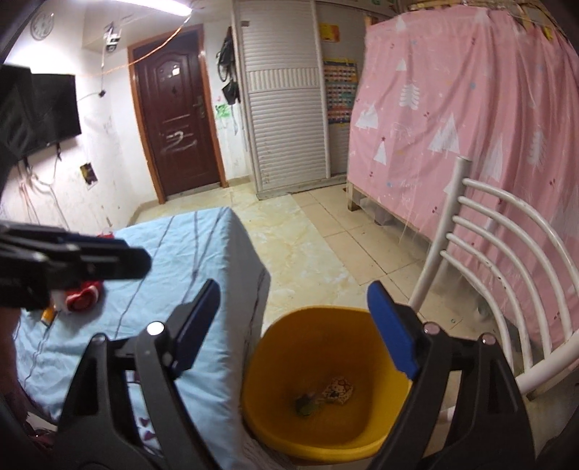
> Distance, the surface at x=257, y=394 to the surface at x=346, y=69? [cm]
236.5 cm
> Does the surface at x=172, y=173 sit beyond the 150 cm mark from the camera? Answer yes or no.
yes
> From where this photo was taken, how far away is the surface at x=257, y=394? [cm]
24.7 cm
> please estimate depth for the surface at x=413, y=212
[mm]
1103 mm
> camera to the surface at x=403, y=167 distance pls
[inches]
44.3 in
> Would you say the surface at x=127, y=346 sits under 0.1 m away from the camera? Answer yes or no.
yes
